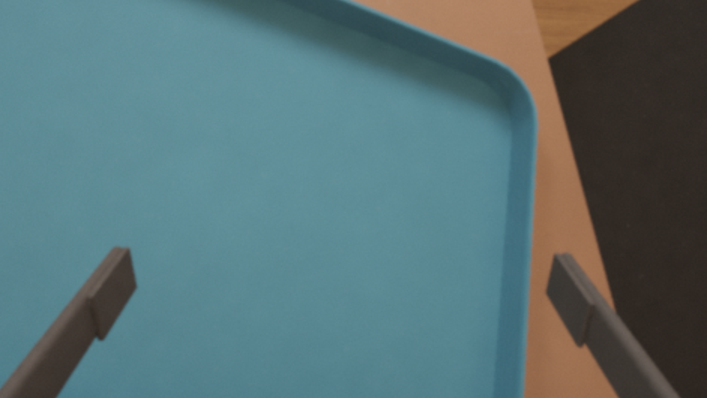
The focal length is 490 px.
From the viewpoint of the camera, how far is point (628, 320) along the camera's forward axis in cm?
62.2

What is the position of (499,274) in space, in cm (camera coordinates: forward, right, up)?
(23.6, 6.8, -3.5)

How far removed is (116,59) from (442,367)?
18.4 cm

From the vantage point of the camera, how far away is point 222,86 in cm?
20.4

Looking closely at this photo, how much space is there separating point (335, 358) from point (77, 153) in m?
0.125

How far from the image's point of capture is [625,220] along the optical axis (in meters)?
0.610

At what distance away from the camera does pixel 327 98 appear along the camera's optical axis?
8.72 inches

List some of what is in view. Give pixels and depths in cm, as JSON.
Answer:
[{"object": "tray", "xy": [200, 149], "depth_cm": 19.5}]

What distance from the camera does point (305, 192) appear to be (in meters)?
0.208

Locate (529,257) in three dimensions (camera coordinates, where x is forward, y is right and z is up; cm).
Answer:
(22.3, 7.8, -2.6)

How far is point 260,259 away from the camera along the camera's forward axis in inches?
7.68

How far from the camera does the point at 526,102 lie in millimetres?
247

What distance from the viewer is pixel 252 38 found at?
21.4 centimetres

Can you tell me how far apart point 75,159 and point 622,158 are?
60.4cm
